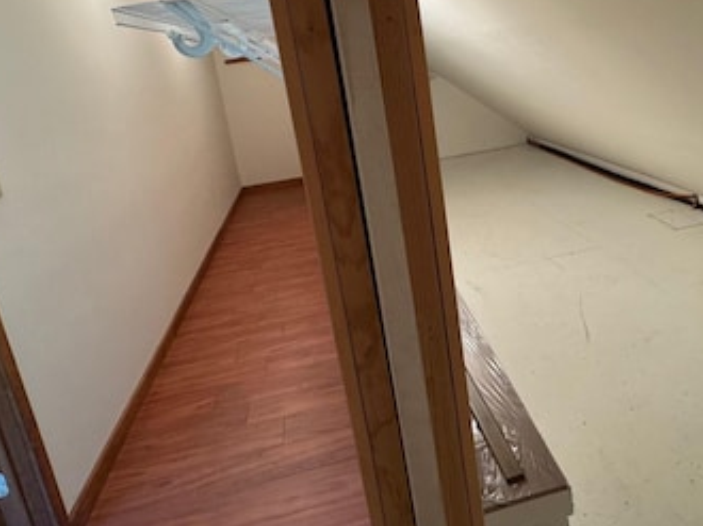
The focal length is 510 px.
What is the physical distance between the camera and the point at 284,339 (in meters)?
2.97

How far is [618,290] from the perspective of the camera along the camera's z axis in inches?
101

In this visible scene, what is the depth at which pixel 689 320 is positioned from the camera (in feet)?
7.24

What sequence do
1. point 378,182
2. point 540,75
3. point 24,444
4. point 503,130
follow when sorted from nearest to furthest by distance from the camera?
1. point 378,182
2. point 24,444
3. point 540,75
4. point 503,130

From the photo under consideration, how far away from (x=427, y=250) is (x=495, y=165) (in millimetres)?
5025

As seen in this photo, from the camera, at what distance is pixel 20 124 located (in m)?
1.97

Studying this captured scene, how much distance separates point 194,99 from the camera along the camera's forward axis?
4.36 m

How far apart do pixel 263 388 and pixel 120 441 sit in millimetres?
559

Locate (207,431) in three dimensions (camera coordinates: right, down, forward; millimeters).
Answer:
(-544, 650, 2423)

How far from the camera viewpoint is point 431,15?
3196 millimetres

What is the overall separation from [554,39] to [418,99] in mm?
1919

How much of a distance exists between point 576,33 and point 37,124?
2.10 metres

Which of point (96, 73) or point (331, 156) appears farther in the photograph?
point (96, 73)

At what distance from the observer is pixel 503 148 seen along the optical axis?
5869 millimetres

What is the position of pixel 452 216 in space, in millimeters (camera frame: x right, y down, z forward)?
(843, -404, 3973)

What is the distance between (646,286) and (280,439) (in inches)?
76.3

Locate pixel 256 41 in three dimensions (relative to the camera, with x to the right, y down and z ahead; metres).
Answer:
(-0.29, -0.74, 1.64)

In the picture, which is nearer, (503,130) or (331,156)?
(331,156)

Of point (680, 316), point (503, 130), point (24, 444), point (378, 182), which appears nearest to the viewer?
point (378, 182)

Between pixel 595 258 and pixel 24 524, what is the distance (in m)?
2.76

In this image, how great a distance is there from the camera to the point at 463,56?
375cm

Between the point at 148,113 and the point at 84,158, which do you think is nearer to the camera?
the point at 84,158

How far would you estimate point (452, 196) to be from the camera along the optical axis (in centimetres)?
446
